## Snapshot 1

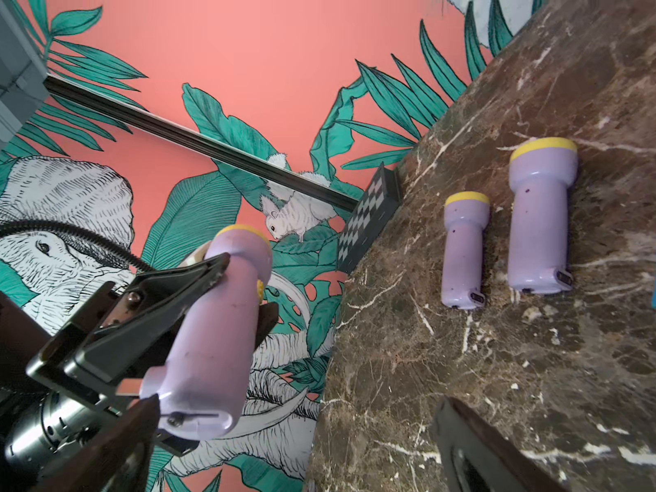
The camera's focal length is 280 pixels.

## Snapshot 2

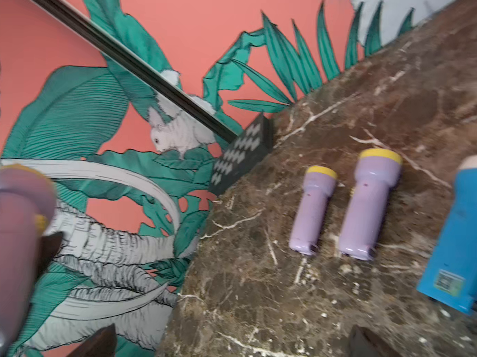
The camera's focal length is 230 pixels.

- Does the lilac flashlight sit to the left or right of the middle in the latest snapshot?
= right
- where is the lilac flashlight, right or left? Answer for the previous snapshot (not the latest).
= right
